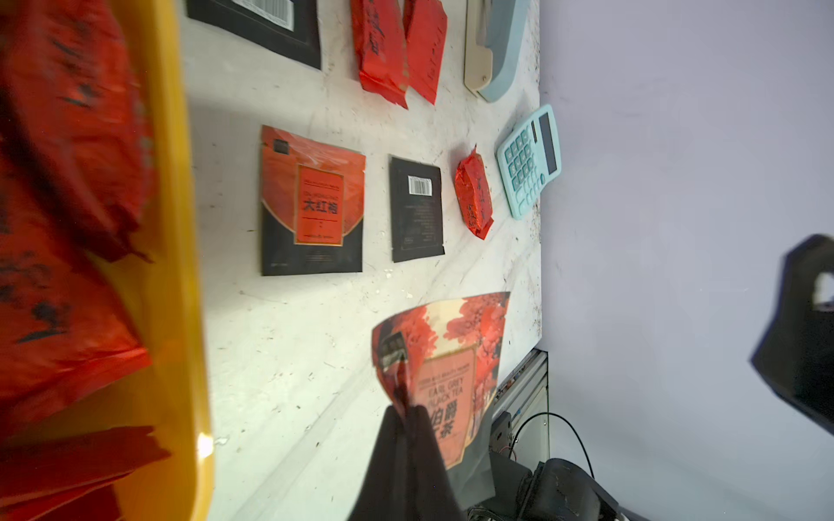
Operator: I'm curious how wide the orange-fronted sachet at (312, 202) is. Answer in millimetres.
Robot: 76
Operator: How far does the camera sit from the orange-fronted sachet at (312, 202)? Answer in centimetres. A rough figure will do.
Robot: 21
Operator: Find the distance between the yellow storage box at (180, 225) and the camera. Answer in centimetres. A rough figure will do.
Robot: 10
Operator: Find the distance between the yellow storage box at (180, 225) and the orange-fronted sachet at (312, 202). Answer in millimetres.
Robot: 109
